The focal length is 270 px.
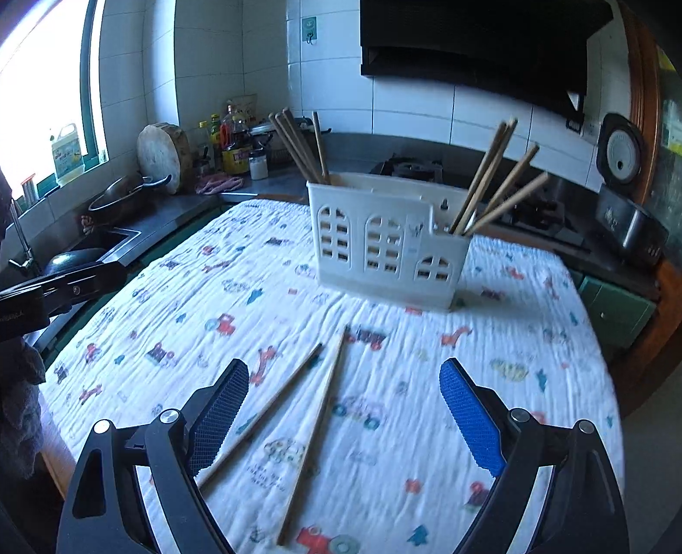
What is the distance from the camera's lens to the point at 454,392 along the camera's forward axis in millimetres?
94

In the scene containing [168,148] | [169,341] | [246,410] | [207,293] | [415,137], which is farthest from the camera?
[415,137]

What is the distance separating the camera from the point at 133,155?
2.693 ft

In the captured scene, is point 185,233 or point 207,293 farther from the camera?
point 185,233

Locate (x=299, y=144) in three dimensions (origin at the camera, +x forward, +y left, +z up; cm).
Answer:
(26.7, 4.6, 14.7)

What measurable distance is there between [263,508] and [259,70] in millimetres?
1493

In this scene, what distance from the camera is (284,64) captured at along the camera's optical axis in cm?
93.0

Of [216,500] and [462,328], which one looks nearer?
[216,500]

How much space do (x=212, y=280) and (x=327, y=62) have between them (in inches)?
42.09

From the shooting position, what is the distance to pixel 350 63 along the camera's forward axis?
0.856m

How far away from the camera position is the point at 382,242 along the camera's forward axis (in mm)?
299

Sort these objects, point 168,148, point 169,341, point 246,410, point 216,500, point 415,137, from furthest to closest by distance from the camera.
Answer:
point 415,137 > point 168,148 > point 169,341 > point 246,410 > point 216,500

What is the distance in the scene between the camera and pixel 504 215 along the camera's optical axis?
2.144 ft

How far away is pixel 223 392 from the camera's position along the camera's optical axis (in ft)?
0.271

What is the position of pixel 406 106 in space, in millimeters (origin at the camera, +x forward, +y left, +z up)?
(908, -262, 701)

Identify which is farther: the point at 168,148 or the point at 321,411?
the point at 168,148

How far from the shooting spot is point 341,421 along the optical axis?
0.698ft

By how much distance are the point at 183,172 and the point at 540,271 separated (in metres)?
1.049

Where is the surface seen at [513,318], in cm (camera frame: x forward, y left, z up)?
(31.1, -24.0, -5.5)

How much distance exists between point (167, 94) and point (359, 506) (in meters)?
1.312

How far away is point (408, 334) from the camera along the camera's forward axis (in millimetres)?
292

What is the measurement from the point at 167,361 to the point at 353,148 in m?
1.079

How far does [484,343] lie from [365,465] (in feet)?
0.633
